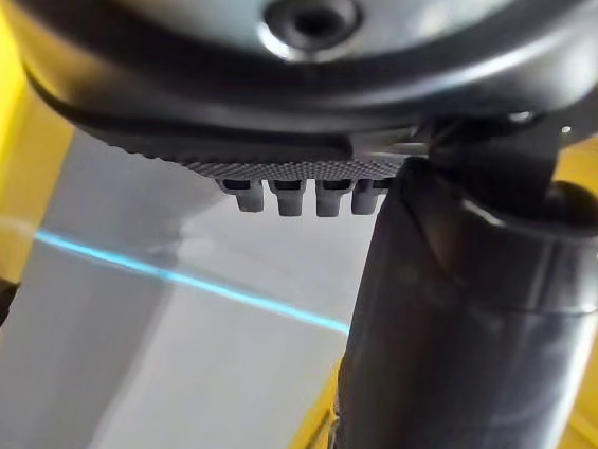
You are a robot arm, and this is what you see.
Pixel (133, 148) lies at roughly 7 cm from the camera.
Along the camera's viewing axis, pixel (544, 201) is 5 cm out.
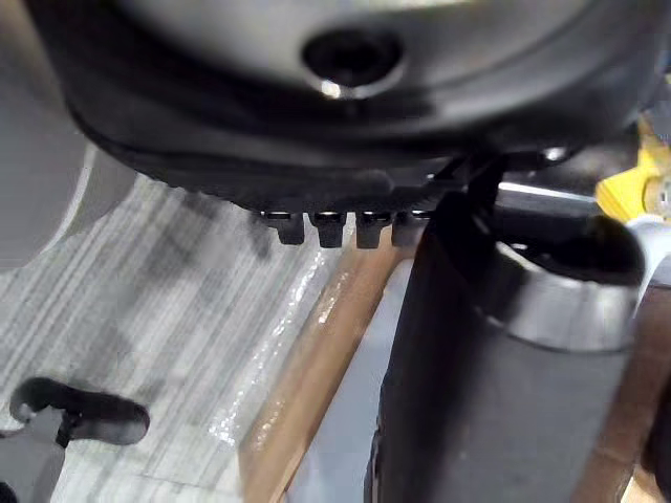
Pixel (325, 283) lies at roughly 66 cm from the camera.
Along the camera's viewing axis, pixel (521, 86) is 4 cm out.
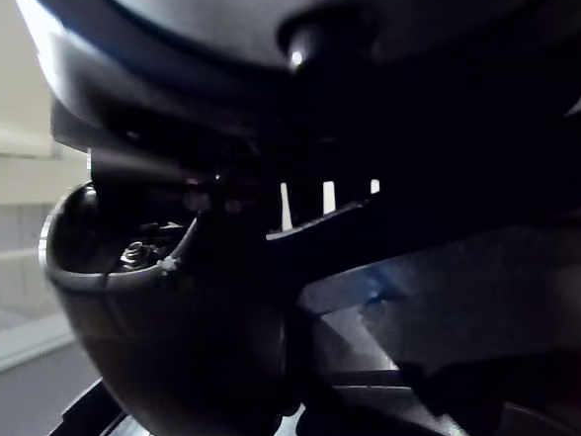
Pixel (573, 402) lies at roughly 6 cm from the camera.
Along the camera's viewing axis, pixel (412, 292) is 7 cm out.
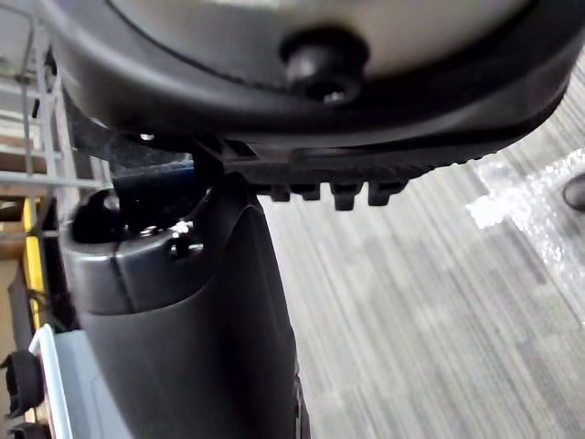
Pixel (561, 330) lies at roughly 50 cm from the camera.
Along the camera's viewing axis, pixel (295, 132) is 6 cm out.
